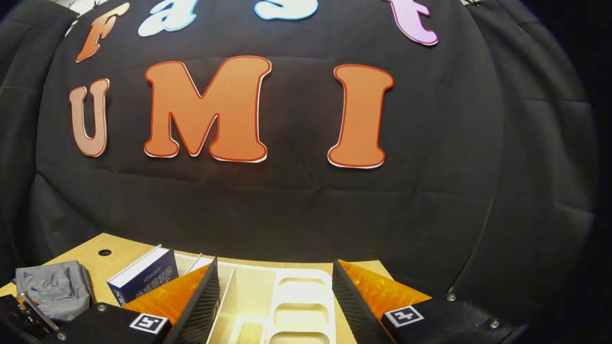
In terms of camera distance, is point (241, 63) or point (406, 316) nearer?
point (406, 316)

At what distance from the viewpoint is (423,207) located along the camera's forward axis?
2.209 feet

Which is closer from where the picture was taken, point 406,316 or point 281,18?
point 406,316

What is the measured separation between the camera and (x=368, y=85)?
542 mm

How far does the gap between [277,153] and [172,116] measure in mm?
310

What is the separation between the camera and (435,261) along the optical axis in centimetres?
75.5

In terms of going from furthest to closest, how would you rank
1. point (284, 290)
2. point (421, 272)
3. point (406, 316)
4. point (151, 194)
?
point (421, 272), point (151, 194), point (284, 290), point (406, 316)

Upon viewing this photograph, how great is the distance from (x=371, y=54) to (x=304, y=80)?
0.732 feet

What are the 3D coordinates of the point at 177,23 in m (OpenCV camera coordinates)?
(-0.357, -0.519, 0.442)

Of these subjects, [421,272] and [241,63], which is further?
[421,272]

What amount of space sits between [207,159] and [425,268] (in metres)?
0.943

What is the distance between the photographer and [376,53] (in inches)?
20.74

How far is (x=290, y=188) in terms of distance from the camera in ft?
1.977

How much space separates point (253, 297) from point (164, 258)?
0.679 ft

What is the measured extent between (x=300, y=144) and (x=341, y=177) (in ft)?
0.499

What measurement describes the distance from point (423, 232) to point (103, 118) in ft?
3.878

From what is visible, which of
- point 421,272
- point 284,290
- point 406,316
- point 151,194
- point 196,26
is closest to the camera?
point 406,316

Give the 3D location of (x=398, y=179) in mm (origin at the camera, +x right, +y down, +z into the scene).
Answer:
(282, 24, 633)

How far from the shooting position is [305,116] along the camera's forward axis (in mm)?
547

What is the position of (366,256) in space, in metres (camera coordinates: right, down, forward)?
(0.220, 0.330, 0.708)

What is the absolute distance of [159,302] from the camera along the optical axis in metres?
0.076

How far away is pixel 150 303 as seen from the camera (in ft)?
0.234

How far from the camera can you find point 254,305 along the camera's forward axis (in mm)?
389
